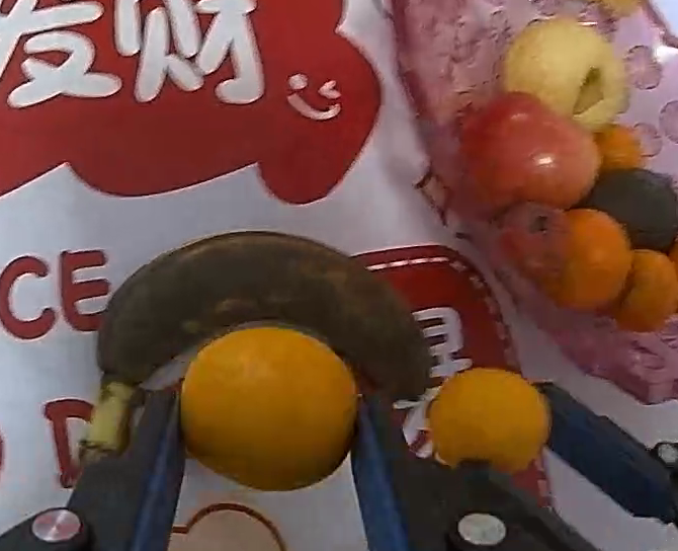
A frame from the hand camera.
What's the depth of the surface at [104, 183] in this frame? Answer in a sentence.
Answer:
Measured from the camera, the surface at [104, 183] is 23.8 centimetres away.
What's the camera's distance to the surface at [418, 509]? Answer in a sentence.
Answer:
The surface at [418, 509] has a depth from the camera of 8.7 centimetres.
What's the front-to-back distance from the surface at [251, 298] to the surface at [653, 100], relative to the camera? Answer in a sentence.
Answer:
The surface at [653, 100] sits deeper in the scene than the surface at [251, 298], by 14.4 centimetres.
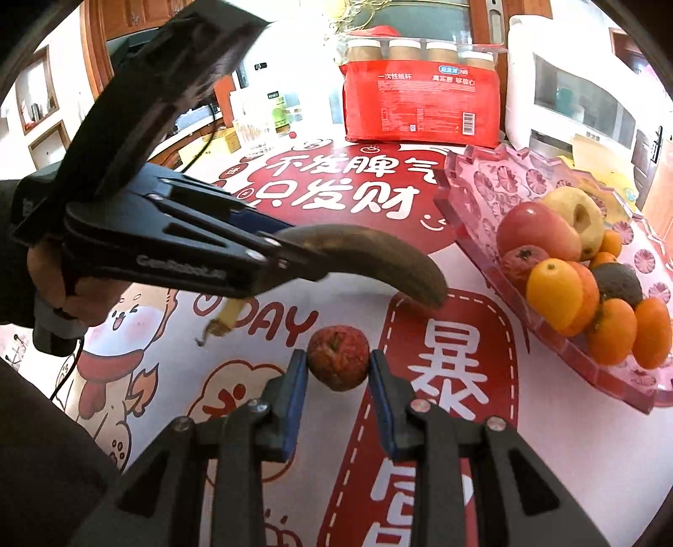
What's the depth of the surface at [449, 203] in this frame? Answer in a sentence.
Answer:
Measured from the camera, the surface at [449, 203] is 12.9 centimetres away.
What's the camera's distance to the surface at [157, 234]? Answer in a sentence.
Answer:
The surface at [157, 234] has a depth from the camera of 6.8 centimetres.
What's the front-to-back distance from the surface at [251, 419] to the surface at [511, 277], relative to the camera? Answer in a sentence.
Answer:
The surface at [511, 277] sits deeper in the scene than the surface at [251, 419], by 4.9 centimetres.
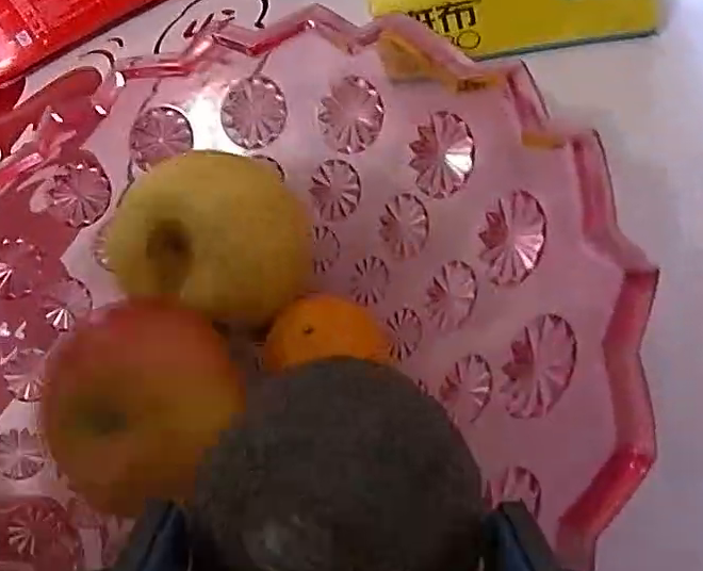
What's the depth of the surface at [69, 234] in this frame? Answer in a sentence.
Answer:
Measured from the camera, the surface at [69, 234] is 26.2 centimetres away.
What's the camera's distance to the surface at [297, 566]? Answer in a sentence.
Answer:
The surface at [297, 566] has a depth from the camera of 9.0 centimetres.
What's the front-to-back distance from the surface at [236, 540] to the surface at [251, 34], relative to the camera? Answer in a sentence.
Answer:
The surface at [251, 34] sits deeper in the scene than the surface at [236, 540], by 15.2 centimetres.
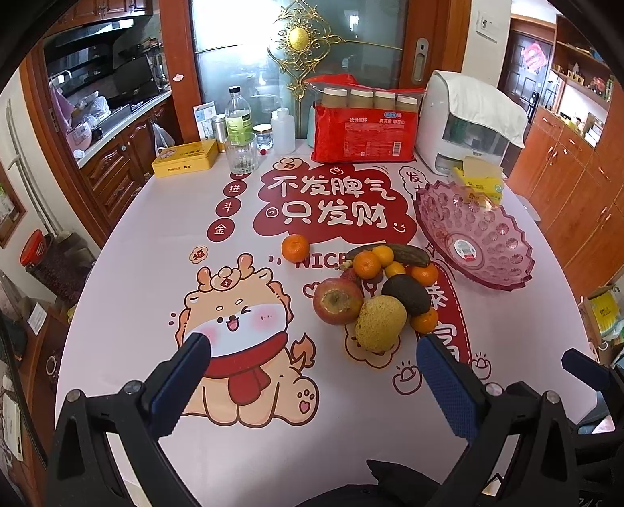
What's the depth of the surface at [369, 250] in this frame? Answer in a sentence.
Answer:
Measured from the camera, the surface at [369, 250] is 38.8 centimetres away.
What's the camera's distance to the surface at [181, 116]? Answer in a sentence.
Answer:
The surface at [181, 116] has a depth from the camera of 61.1 centimetres.
What's the front-to-back distance from the surface at [383, 280] to the surface at [138, 165], relative to the camera? Answer in a sentence.
Answer:
The surface at [138, 165] sits deeper in the scene than the surface at [383, 280], by 94.2 centimetres.
